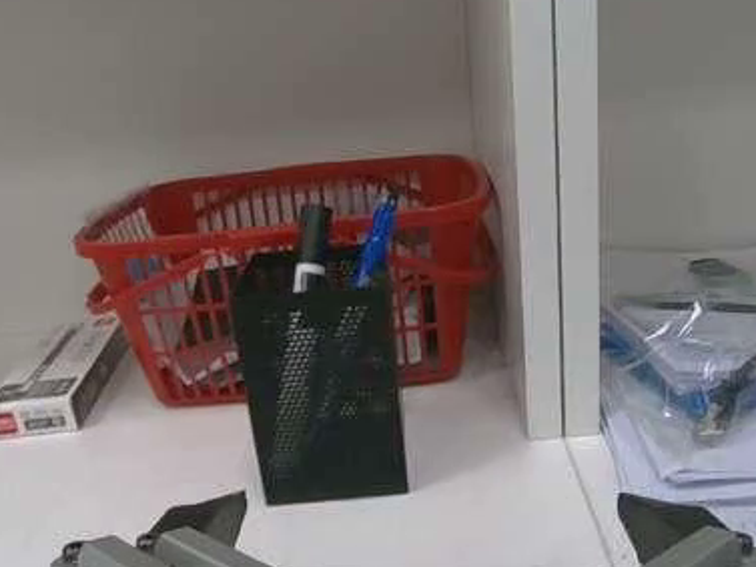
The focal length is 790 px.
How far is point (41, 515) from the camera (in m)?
0.401
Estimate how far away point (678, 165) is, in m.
0.604
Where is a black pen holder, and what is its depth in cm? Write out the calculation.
Location: (317, 347)
Endpoints: (246, 380), (396, 368)
Span in the image = sqrt((396 - 246)^2 + (380 - 368)^2) = 150 px
Actual span ≈ 6.9 cm
Depth = focal length * actual span / span in the image = 790 * 6.9 / 150 = 36.3 cm
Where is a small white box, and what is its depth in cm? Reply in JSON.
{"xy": [51, 393], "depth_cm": 48.7}
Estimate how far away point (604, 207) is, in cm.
61.6
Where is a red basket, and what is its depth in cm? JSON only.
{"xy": [171, 247], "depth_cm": 43.6}
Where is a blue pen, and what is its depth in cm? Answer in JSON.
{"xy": [386, 213], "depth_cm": 38.7}
